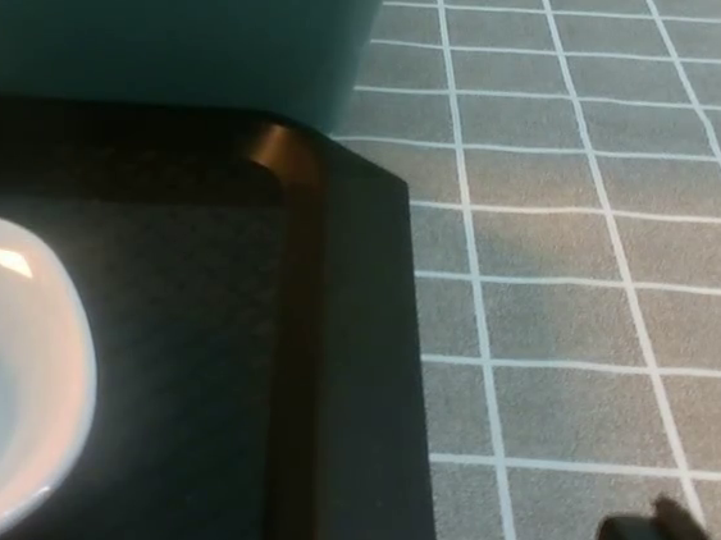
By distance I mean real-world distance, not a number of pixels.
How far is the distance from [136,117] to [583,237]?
16.6cm

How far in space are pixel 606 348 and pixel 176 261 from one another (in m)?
0.138

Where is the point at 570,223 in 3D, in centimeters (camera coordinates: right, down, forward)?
(7.4, -1.6, 41.1)

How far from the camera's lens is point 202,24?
0.390 metres

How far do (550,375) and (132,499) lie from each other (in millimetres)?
130

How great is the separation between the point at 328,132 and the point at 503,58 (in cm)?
10.6

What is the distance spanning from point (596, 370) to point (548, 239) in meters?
0.066

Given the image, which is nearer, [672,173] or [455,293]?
[455,293]

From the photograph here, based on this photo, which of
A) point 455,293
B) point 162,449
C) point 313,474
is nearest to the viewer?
point 313,474

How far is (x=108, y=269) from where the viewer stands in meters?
0.365

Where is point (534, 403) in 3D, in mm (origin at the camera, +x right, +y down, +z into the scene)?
(50, 39, 337)

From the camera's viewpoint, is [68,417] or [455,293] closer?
[68,417]

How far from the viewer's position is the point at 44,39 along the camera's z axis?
39.4 cm

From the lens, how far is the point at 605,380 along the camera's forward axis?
13.67 inches

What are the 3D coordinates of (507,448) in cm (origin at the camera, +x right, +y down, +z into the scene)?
(4.1, 5.0, 32.3)

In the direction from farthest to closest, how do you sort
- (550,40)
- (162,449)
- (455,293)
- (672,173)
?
(550,40) > (672,173) > (455,293) > (162,449)

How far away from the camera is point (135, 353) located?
33.5 cm

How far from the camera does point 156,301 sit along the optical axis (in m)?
0.355

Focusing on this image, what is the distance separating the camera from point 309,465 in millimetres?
271

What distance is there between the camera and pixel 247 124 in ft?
1.378

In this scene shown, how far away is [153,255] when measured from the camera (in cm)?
37.3

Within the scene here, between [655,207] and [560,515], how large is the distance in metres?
0.155

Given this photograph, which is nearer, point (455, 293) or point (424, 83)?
point (455, 293)
